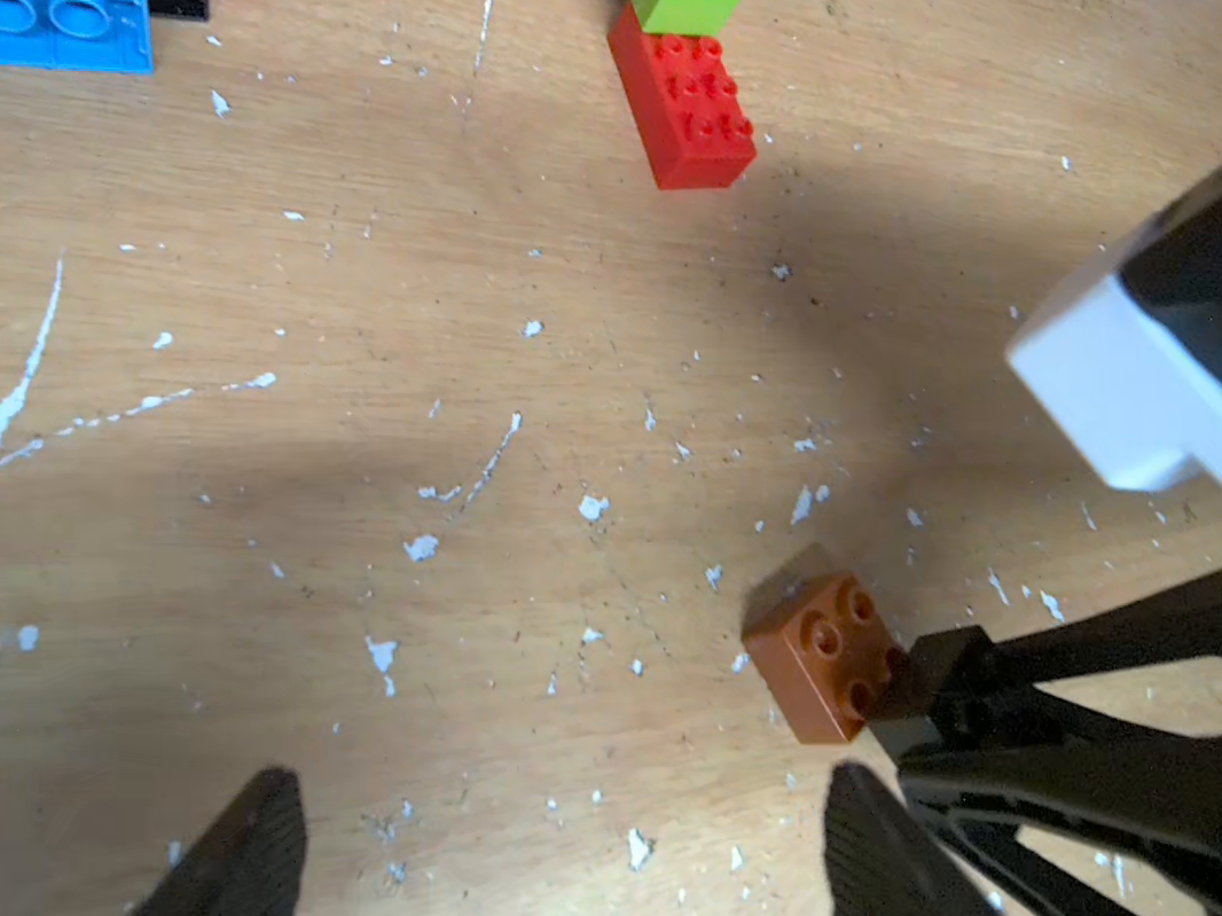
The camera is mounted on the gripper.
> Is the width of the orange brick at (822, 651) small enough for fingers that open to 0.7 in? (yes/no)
No
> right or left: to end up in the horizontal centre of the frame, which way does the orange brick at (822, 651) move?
left
